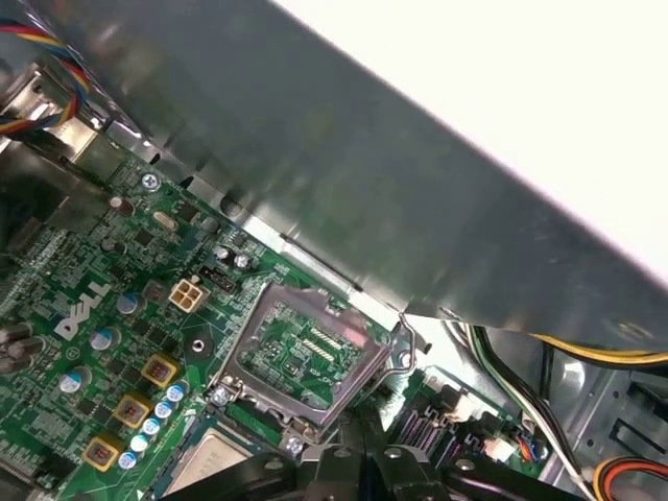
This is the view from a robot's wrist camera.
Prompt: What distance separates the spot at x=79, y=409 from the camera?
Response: 162 mm.

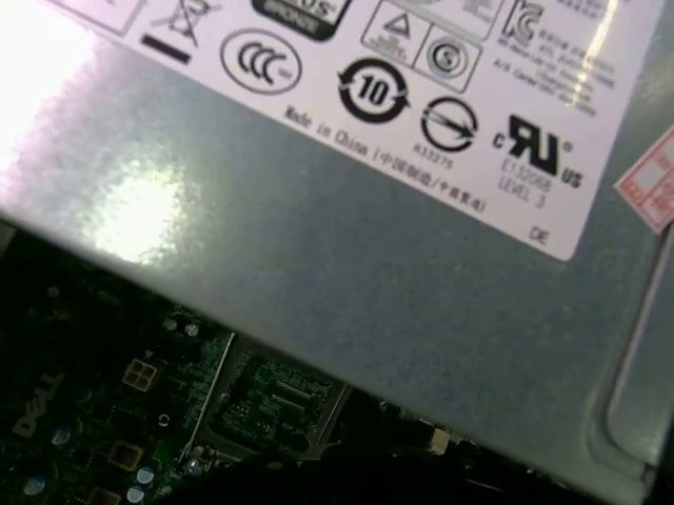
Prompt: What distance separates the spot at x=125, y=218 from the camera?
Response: 37 mm.

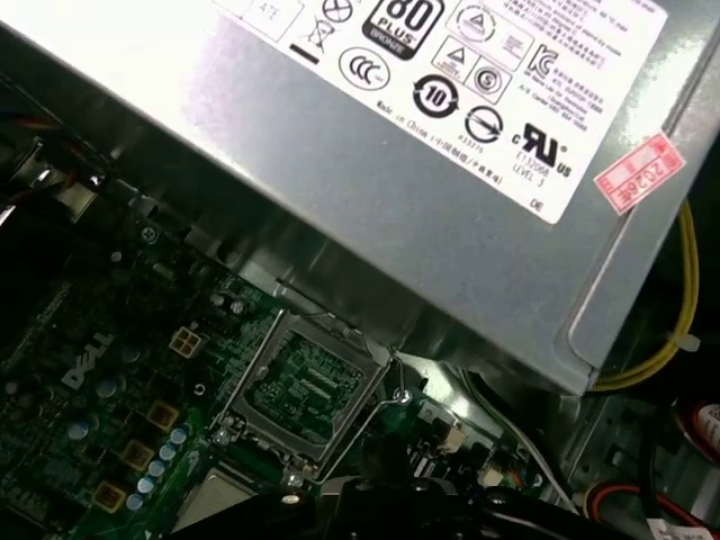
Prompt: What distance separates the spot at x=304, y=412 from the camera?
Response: 194 mm.

